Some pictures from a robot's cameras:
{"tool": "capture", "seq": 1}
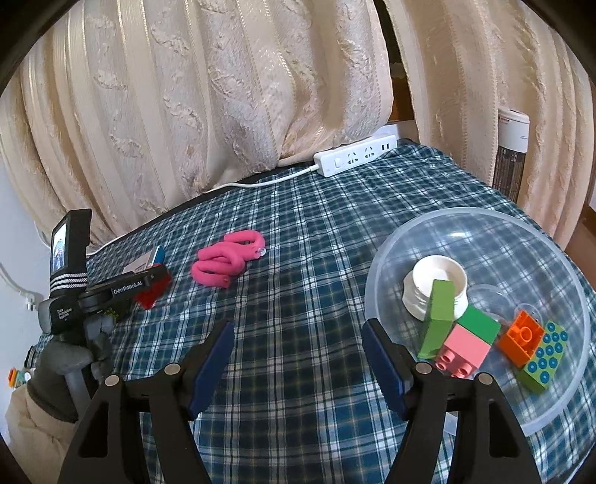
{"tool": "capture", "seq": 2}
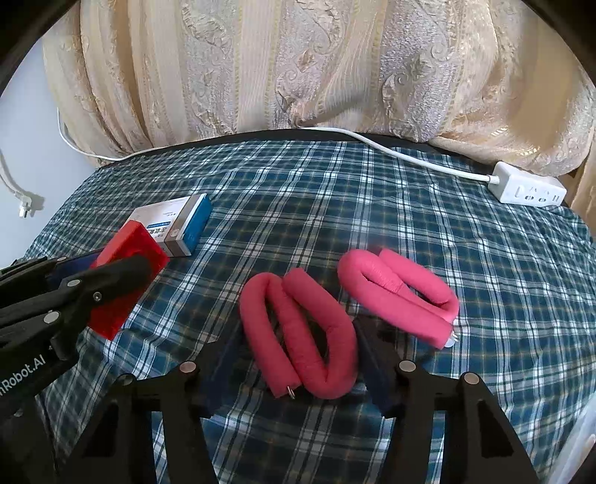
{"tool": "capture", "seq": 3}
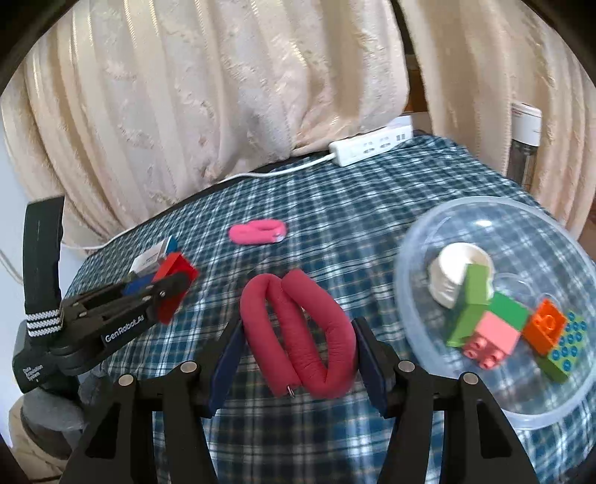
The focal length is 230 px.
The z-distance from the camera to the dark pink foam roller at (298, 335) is 11 centimeters.
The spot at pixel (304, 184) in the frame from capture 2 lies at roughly 22 centimeters from the camera.
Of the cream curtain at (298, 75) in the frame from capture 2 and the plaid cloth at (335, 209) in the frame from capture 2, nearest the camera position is the plaid cloth.
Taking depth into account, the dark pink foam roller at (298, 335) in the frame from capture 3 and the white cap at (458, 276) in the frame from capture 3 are 13 centimeters apart.
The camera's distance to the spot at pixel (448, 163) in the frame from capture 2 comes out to 25 centimeters.
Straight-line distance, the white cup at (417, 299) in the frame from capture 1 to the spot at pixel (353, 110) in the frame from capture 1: 32 centimeters.
